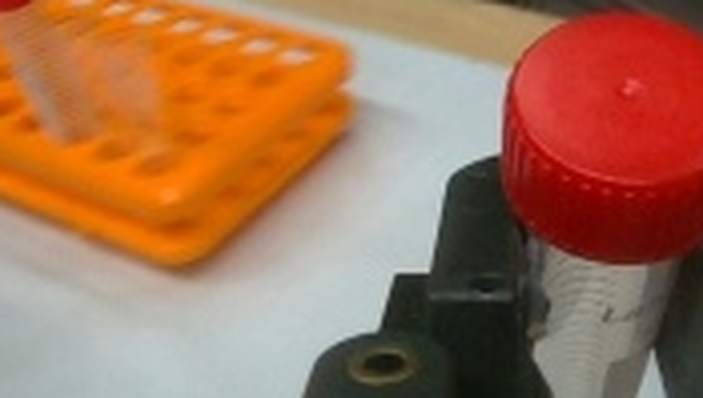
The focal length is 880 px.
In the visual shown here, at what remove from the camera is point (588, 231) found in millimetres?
77

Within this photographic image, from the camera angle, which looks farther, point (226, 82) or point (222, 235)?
point (226, 82)

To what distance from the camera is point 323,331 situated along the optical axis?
33.6 cm

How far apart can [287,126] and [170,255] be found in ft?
0.232

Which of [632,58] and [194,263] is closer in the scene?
[632,58]

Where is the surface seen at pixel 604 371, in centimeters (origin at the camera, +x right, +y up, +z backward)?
(2.8, -1.9, -9.2)

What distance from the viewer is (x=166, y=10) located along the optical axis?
453 mm

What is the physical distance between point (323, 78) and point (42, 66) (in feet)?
0.359

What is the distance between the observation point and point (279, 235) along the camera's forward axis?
1.255ft

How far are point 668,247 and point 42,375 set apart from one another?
30.2 cm

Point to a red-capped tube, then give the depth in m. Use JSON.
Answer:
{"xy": [620, 243], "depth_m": 0.077}

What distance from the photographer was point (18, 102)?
402 mm

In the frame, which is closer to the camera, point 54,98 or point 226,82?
point 54,98

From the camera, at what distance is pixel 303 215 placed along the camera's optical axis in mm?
390

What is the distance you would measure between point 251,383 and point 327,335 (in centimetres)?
3.2

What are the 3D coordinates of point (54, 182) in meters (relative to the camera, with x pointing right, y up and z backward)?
(-0.116, 0.007, -0.375)

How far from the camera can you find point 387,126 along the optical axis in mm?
434

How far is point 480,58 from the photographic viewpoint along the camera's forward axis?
50.9 centimetres
